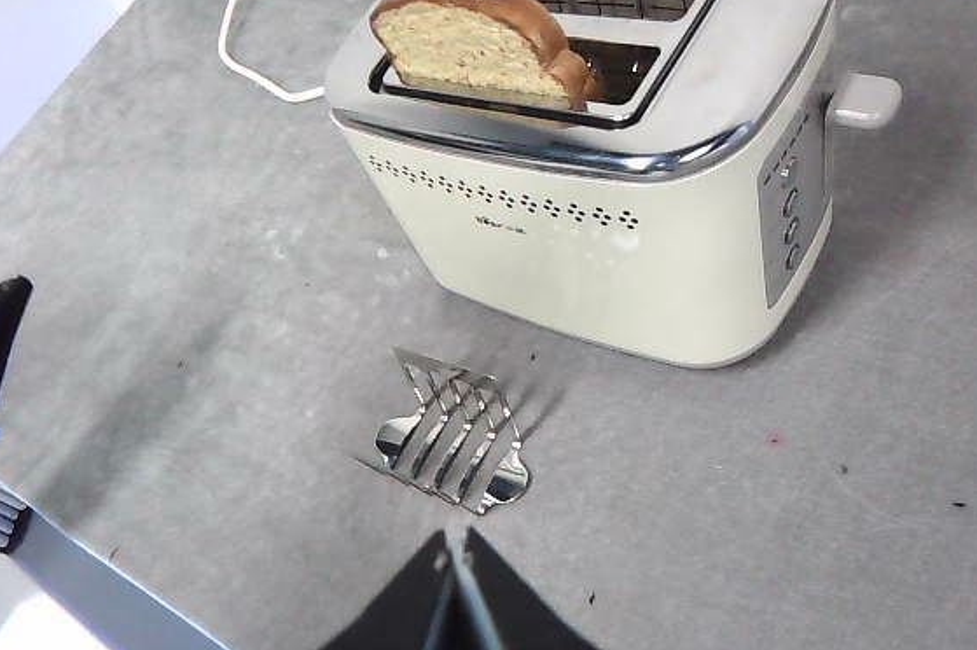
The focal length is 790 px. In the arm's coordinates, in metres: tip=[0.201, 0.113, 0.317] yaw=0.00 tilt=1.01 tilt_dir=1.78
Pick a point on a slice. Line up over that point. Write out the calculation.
Slice: at (478, 46)
Going straight down, the gripper lands: below the image
Offset right in the image ≈ -0.020 m
Offset up in the image ≈ 0.291 m
Image right, in the arm's axes = (cos(yaw), sin(yaw)) = (cos(0.00), sin(0.00)) = (1.000, 0.000)
Image up, in the arm's axes = (-sin(yaw), cos(yaw)) = (0.000, 1.000)
Move = offset right · image right + offset up · image up = -0.020 · (1.000, 0.000) + 0.291 · (0.000, 1.000) = (-0.020, 0.291) m
Goal = tip + move = (0.201, 0.113) + (-0.020, 0.291) = (0.181, 0.404) m
Distance to move = √((-0.020)² + 0.291²) = 0.292 m
Lined up already (within 0.02 m)? 0.292 ≥ 0.02, so no
